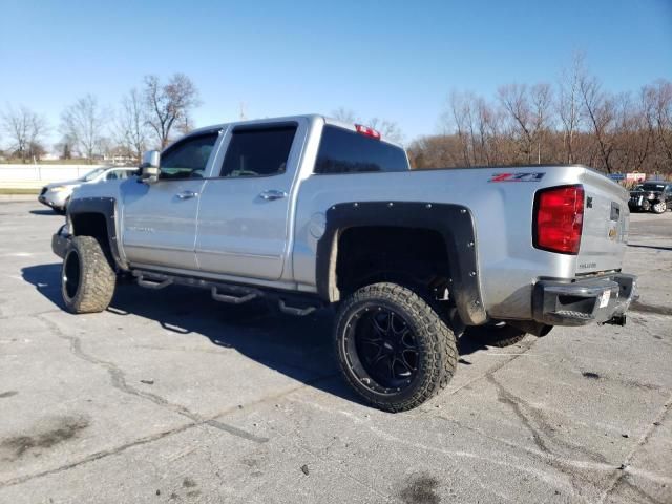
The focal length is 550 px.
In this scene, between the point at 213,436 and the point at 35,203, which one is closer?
the point at 213,436

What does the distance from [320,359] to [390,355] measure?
3.54 feet

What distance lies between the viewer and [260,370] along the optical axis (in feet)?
14.0

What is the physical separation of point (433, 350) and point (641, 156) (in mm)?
69248

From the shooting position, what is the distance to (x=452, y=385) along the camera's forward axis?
4012mm

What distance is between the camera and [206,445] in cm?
301

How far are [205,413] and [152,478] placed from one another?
2.54ft

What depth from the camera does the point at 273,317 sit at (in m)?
5.93

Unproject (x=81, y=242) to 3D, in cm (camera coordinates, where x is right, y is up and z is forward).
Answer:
(-270, 11, 580)

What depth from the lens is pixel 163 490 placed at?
2564mm

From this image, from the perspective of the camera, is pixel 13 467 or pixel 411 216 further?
pixel 411 216

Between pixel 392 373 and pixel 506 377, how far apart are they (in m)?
1.12

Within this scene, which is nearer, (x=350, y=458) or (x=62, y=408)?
(x=350, y=458)

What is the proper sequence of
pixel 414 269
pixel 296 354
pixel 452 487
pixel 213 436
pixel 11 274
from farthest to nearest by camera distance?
pixel 11 274, pixel 296 354, pixel 414 269, pixel 213 436, pixel 452 487

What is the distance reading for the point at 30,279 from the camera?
784 centimetres

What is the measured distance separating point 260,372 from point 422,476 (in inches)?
70.8

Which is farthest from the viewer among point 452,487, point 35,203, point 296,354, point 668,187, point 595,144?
point 595,144

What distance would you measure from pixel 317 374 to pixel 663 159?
232 feet

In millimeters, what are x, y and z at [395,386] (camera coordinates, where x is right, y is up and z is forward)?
(385, -876, 3555)

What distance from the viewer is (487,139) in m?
27.1

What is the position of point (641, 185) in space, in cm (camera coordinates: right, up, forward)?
(1883, 412, 3378)

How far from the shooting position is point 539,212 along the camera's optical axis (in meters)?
2.99

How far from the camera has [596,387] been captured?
4008 millimetres
